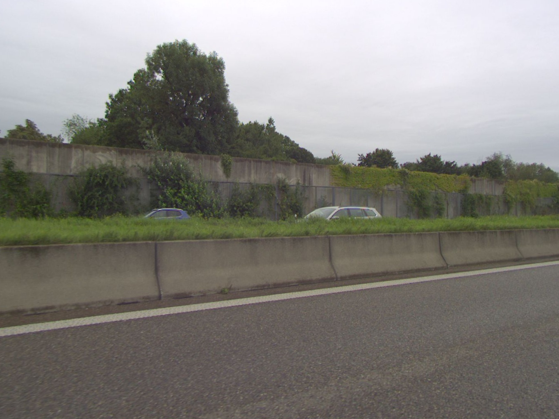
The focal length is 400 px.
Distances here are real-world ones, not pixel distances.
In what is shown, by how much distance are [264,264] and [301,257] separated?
2.78 feet

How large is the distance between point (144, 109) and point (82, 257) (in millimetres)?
41871

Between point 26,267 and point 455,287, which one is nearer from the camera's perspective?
point 26,267

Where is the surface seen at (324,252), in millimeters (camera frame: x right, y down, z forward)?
(857, 803, 7960)

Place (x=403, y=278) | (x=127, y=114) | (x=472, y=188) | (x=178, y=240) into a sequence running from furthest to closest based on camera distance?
1. (x=472, y=188)
2. (x=127, y=114)
3. (x=403, y=278)
4. (x=178, y=240)

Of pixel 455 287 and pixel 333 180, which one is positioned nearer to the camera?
pixel 455 287

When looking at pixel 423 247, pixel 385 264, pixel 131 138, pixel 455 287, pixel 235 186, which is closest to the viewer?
pixel 455 287

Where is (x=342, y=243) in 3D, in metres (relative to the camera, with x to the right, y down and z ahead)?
(1.24, 0.66, 8.28)

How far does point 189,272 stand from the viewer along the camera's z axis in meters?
6.25

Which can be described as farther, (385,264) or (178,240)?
(385,264)

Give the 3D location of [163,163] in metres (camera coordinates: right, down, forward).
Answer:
(-9.37, -3.59, 31.81)

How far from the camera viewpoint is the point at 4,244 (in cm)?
477

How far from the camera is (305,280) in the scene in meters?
7.49

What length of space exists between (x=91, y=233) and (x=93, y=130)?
164 ft

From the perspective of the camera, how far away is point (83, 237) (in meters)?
5.53

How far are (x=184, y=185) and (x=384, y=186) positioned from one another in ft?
82.8

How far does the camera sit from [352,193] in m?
45.7

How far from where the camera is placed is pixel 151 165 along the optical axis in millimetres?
32082

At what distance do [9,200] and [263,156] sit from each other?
2466cm

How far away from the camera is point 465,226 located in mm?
11119

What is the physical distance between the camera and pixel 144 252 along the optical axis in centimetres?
586

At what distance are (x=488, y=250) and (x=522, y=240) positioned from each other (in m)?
2.04

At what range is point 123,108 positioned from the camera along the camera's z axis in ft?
152
